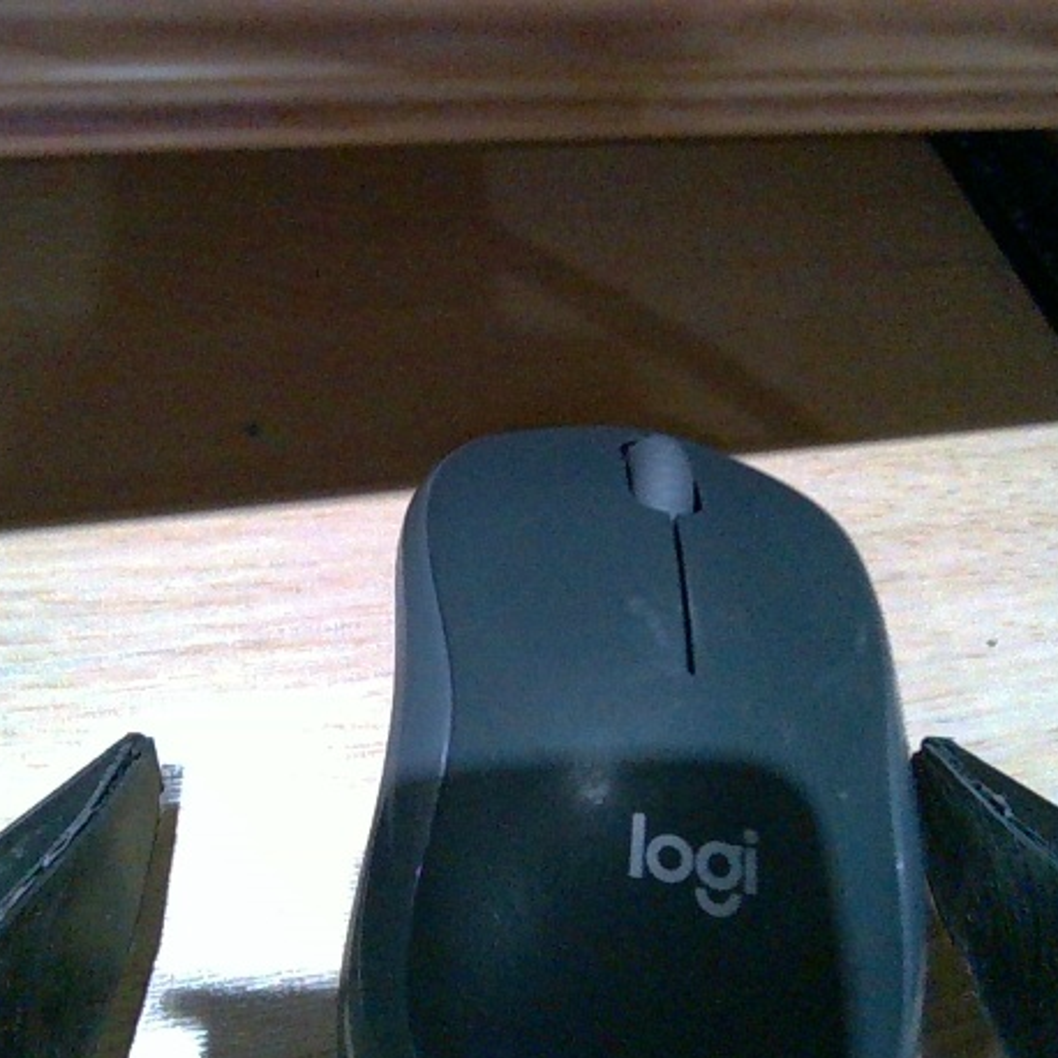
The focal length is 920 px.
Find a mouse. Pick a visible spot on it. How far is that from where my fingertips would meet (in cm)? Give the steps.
Where the fingertips would meet: pixel (523, 772), depth ~ 10.0 cm
Mouse: pixel (636, 788), depth ~ 8.8 cm
Forward = object depth - fingertip depth = 8.8 - 10.0 = -1.2 cm
Right of the fingertips ~ 1.0 cm
Down from the fingertips ~ -0.1 cm
Total distance = sqrt(forward**2 + right**2 + down**2) = sqrt((-1.2)**2 + 1.0**2 + (-0.1)**2) = 1.6 cm
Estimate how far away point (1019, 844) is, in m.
0.08
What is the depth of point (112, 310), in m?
0.14
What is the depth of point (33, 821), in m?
0.08
